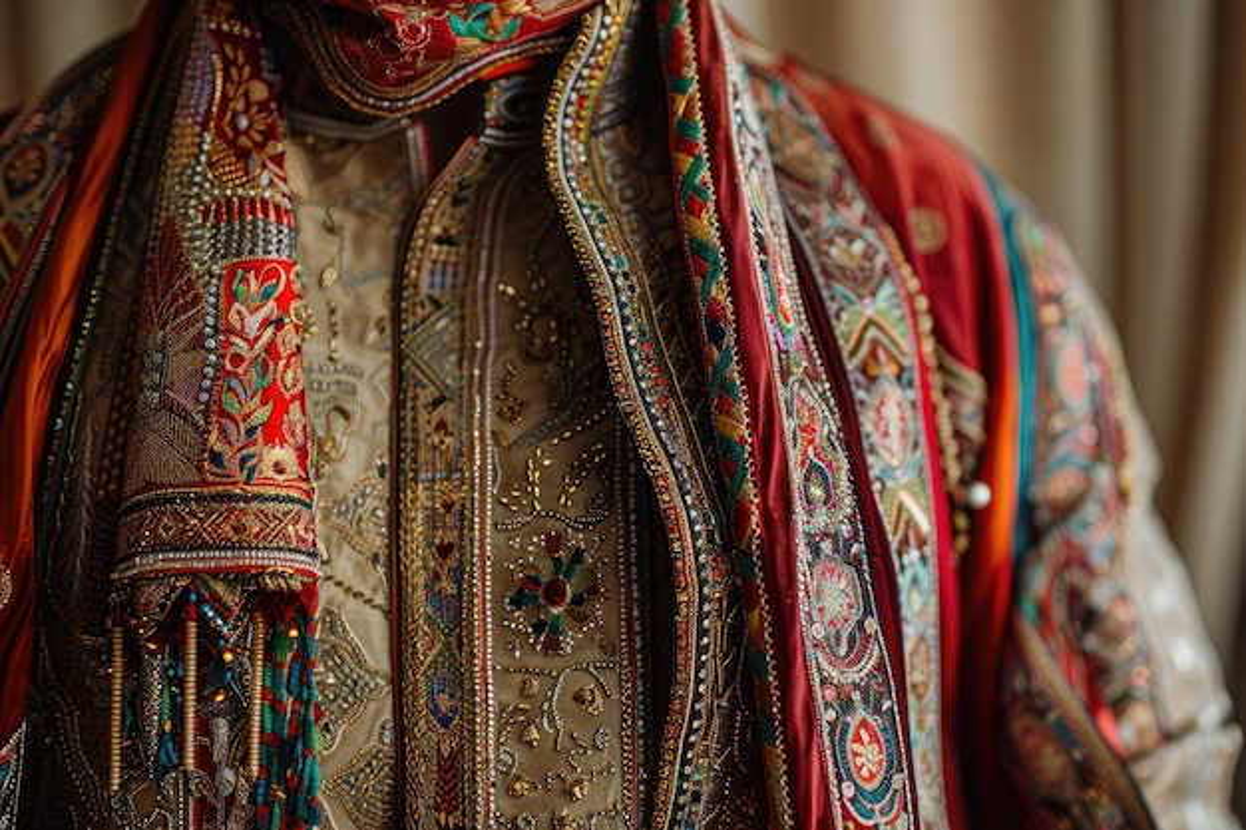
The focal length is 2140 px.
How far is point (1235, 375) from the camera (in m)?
1.323
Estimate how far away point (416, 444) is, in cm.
110.4
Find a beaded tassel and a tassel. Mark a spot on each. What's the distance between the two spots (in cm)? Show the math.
Beaded tassel: at (116, 703), depth: about 102.3 cm
Tassel: at (255, 691), depth: about 102.6 cm
Offset in the image plane: about 6.6 cm
Depth offset = 102.6 - 102.3 = 0.3 cm
Total distance = sqrt(offset in the image plane^2 + depth offset^2) = sqrt(6.6^2 + 0.3^2) = 6.6 cm
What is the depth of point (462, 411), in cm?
110.2
